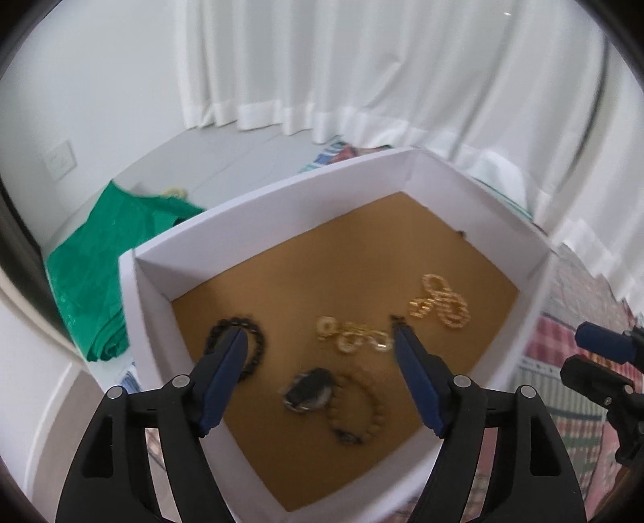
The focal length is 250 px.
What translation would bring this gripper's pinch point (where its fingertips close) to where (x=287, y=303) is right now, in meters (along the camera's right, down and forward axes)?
(-0.037, 0.008, 0.159)

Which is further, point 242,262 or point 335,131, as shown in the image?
point 335,131

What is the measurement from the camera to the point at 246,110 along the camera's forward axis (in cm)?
60.0

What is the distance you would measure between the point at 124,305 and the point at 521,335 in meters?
0.35

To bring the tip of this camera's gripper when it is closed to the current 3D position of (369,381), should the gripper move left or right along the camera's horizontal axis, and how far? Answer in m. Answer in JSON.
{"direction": "right", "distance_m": 0.051}

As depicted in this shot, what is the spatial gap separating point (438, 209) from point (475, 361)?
0.880 feet

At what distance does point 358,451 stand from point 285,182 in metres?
0.30

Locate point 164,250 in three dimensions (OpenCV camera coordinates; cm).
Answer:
(-16.5, -1.7, 22.8)

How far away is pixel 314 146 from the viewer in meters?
0.58

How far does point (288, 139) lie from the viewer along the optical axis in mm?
603

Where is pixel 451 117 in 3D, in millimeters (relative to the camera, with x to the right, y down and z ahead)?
(301, -341, 435)

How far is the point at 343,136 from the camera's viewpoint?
53.9cm

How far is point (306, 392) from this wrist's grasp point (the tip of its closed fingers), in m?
0.07

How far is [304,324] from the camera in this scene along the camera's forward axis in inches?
10.73

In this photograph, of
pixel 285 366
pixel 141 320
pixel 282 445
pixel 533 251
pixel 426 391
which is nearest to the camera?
pixel 426 391

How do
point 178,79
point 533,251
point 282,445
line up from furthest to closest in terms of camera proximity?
point 178,79, point 533,251, point 282,445

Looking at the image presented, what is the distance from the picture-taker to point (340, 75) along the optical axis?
1.474ft

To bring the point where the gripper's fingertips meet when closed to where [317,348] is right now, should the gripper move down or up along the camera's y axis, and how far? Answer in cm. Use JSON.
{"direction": "down", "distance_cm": 5.3}

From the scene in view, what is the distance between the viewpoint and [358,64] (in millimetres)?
428

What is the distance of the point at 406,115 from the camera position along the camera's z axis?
468 millimetres

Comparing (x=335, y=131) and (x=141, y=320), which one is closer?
(x=141, y=320)

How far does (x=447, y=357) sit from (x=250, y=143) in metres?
0.64

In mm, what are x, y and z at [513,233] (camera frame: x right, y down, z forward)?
(293, -49, 289)

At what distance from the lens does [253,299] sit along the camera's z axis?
11.37 inches

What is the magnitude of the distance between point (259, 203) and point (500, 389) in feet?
0.98

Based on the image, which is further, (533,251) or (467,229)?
(467,229)

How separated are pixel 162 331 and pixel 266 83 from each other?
674 mm
